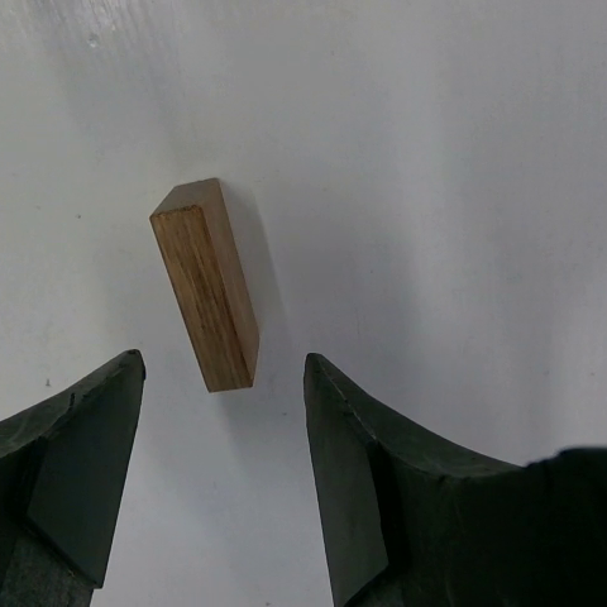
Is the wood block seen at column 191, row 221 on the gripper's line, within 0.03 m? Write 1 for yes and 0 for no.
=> 0
